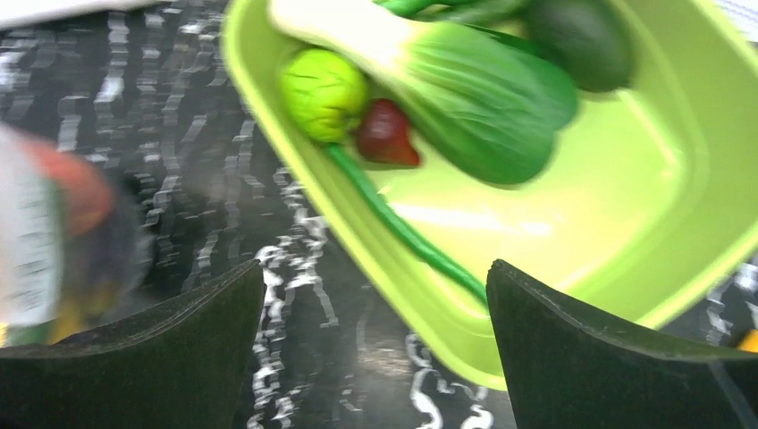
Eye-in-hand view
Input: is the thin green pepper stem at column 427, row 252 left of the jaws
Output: no
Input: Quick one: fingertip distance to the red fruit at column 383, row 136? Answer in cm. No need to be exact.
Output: approx. 17 cm
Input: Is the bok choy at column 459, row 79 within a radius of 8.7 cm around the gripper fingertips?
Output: no
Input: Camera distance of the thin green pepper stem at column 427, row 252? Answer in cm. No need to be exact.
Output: approx. 31 cm
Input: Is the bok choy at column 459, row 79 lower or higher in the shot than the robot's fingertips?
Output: higher
